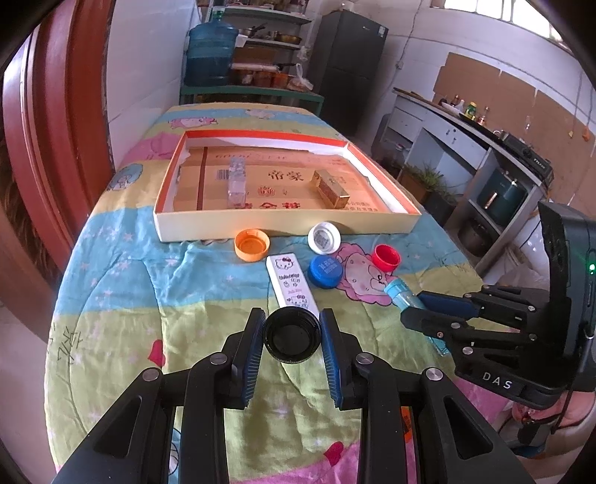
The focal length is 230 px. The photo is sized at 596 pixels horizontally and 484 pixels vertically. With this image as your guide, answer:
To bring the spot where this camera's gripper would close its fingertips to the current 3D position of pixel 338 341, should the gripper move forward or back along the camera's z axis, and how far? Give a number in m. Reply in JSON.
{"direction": "back", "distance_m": 0.038}

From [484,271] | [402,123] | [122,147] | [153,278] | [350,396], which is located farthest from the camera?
[402,123]

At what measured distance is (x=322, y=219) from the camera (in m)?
0.220

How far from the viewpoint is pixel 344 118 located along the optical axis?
2132 mm

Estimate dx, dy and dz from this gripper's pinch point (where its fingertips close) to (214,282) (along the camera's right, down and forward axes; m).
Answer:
(-0.062, -0.014, 0.042)

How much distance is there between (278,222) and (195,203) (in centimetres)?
9.9

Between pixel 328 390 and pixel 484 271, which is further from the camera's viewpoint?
pixel 484 271

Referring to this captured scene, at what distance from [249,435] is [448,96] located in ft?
7.333

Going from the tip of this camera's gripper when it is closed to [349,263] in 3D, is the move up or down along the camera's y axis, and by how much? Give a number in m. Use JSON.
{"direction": "up", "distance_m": 0.027}

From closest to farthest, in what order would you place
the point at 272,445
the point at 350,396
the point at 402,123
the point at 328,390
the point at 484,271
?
the point at 350,396
the point at 272,445
the point at 328,390
the point at 484,271
the point at 402,123

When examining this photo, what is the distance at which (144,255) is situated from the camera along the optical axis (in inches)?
6.77

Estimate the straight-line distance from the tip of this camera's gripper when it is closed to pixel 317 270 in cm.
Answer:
6.6

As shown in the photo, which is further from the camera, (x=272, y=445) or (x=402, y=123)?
(x=402, y=123)

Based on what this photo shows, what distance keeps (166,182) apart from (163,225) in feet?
0.203

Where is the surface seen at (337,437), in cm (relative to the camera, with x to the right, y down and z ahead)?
(2.8, 11.7, 11.1)

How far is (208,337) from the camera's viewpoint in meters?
0.143

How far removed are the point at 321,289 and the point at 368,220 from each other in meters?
0.101

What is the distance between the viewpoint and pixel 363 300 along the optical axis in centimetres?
19.3

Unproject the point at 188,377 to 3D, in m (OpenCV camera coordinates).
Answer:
(-0.036, 0.042, 0.065)

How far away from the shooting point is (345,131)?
2279 millimetres

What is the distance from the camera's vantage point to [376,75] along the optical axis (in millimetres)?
1879

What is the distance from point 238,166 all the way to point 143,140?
0.910 ft

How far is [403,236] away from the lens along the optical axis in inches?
10.90

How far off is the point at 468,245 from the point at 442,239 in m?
1.116

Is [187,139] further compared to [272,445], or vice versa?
[187,139]

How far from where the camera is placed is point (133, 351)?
118 millimetres

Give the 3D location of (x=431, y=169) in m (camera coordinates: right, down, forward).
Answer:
(1.002, -0.630, 1.375)
